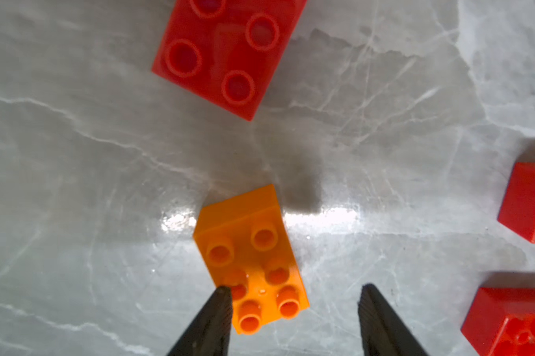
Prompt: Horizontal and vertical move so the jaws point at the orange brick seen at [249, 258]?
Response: left 17 mm; up 10 mm

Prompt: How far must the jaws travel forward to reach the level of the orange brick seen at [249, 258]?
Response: 9 mm

